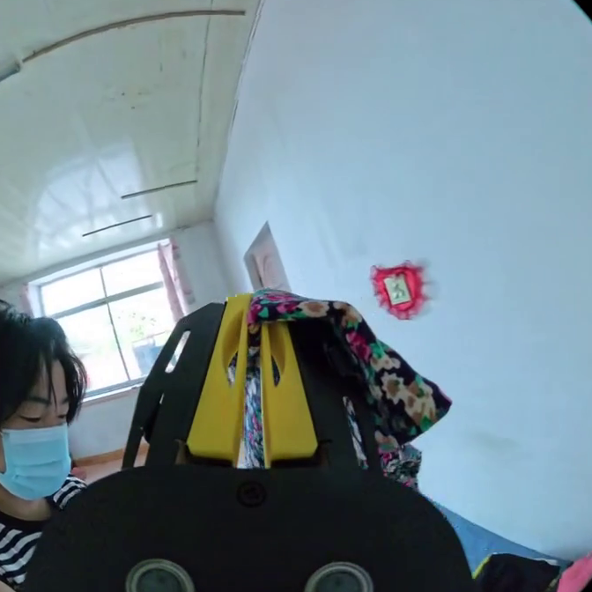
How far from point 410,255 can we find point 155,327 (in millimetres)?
3143

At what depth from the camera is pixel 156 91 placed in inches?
38.05

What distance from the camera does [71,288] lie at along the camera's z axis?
2.51m

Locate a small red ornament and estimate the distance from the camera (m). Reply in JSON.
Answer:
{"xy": [399, 288], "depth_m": 0.830}

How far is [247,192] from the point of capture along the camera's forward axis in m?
1.75

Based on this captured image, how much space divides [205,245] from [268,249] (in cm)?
154.4

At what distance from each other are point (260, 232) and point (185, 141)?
0.91 metres

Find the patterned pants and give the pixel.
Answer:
[391,389]

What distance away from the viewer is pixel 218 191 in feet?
7.92

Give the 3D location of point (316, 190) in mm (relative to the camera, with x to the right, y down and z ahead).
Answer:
(103, -467, 1055)

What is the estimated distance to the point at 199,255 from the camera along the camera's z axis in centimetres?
297.9

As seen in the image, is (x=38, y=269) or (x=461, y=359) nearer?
(x=461, y=359)

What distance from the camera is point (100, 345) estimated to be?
260.0 centimetres

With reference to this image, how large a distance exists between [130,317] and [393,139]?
3.40m

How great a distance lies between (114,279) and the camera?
2770mm

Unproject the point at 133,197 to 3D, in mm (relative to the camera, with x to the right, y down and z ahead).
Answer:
(-1494, -956, 1886)

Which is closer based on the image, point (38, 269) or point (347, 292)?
point (347, 292)

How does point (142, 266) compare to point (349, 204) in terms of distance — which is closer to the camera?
point (349, 204)

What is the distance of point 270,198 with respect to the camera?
57.14 inches
